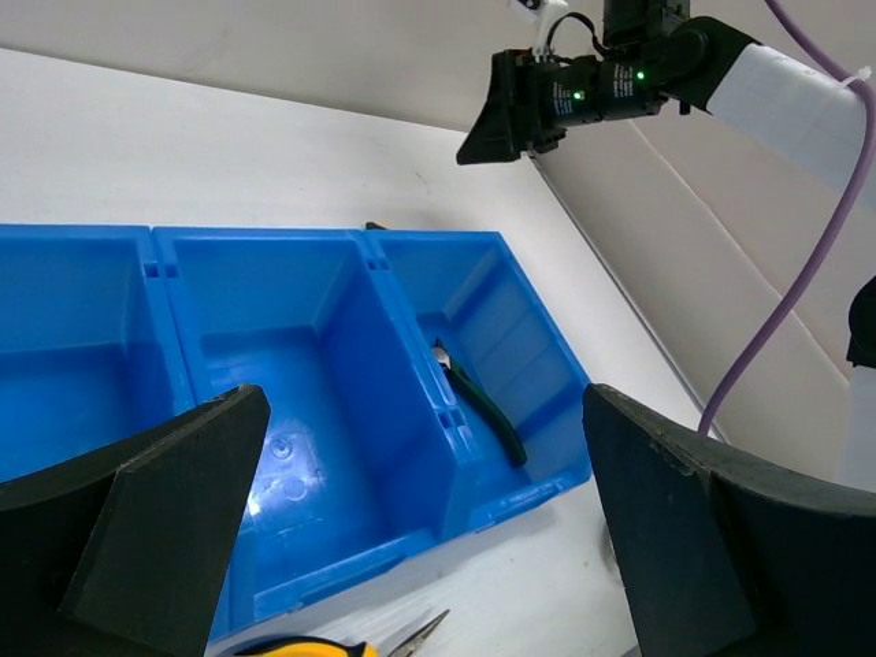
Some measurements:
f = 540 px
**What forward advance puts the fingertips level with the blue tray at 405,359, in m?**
Approx. 0.14 m.

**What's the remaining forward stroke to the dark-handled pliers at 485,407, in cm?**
The dark-handled pliers at 485,407 is 19 cm ahead.

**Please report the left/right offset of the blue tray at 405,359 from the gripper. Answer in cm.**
Just about 2 cm left.

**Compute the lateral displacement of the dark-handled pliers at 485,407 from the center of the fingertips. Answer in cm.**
About 5 cm right.

